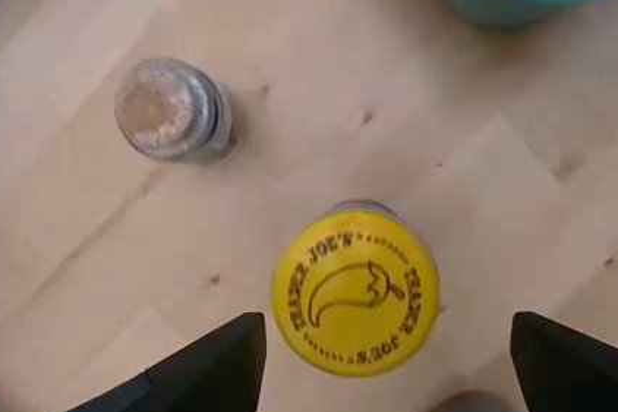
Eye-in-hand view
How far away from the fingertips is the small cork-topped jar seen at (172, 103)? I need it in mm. 126 millimeters from the fingertips.
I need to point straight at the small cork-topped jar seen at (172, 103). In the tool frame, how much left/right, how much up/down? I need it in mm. Move 74 millimeters left and 49 millimeters up.
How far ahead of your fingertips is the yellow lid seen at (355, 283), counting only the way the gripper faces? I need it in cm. Roughly 2.5 centimeters ahead of the tips.
